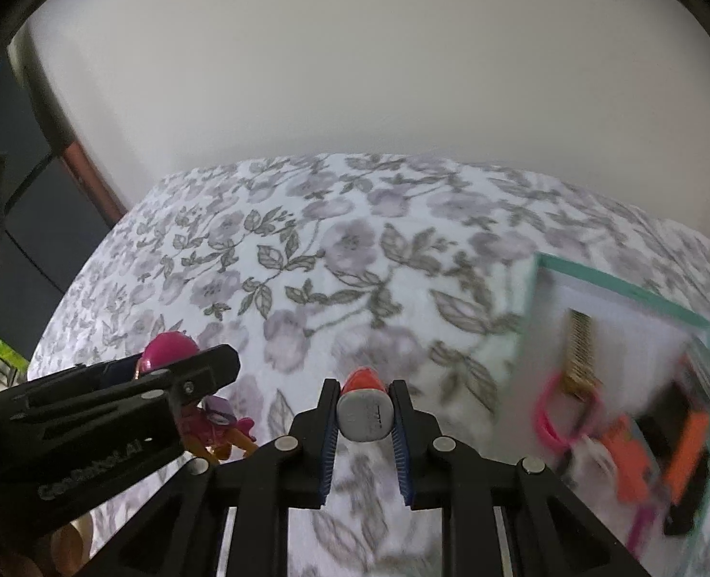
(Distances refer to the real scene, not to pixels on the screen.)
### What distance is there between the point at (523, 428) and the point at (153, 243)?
59.3 cm

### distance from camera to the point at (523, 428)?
16.3 cm

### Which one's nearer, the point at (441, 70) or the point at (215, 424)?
the point at (215, 424)

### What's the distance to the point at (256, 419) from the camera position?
21.5 cm

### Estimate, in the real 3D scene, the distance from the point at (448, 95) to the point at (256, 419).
43.7 cm

